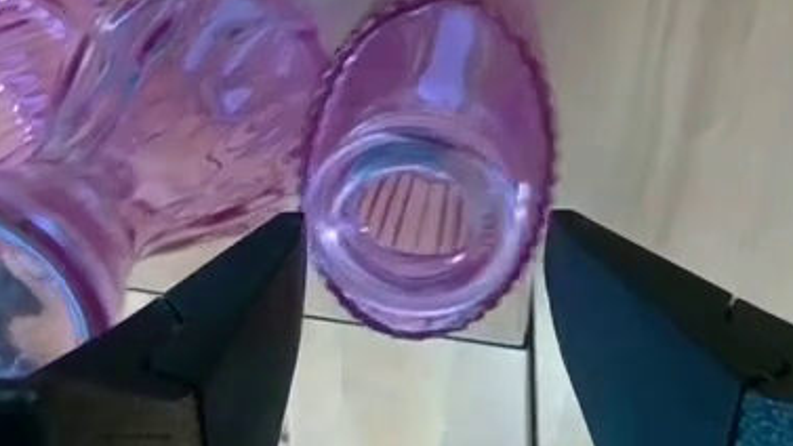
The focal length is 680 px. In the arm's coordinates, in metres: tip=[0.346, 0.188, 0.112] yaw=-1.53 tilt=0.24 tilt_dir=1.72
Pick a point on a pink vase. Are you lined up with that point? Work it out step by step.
Pink vase: at (428, 196)
Going straight down, the gripper lands at: (435, 245)
Error right in the image ≈ -0.002 m
Error up in the image ≈ 0.008 m
Image right, in the arm's axes = (cos(yaw), sin(yaw)) = (cos(-1.53), sin(-1.53)) = (0.041, -0.999)
Image up, in the arm's axes = (-sin(yaw), cos(yaw)) = (0.999, 0.041)
Move = error right × image right + error up × image up = -0.002 × (0.041, -0.999) + 0.008 × (0.999, 0.041) = (0.008, 0.002) m
New position = tip + move = (0.346, 0.188) + (0.008, 0.002) = (0.354, 0.190) m
Distance to move = √(0.008² + 0.002²) = 0.008 m
Lined up (within 0.02 m)? 0.008 < 0.02, so yes
